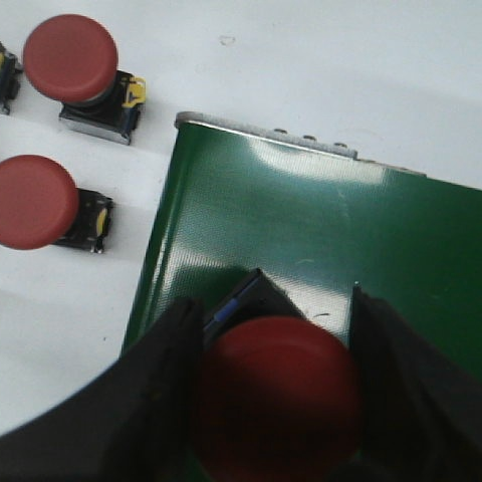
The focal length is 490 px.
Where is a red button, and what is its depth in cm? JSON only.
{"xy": [27, 195], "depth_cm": 19.5}
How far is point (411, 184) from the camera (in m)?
0.219
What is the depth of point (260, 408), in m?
0.108
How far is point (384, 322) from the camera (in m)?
0.112
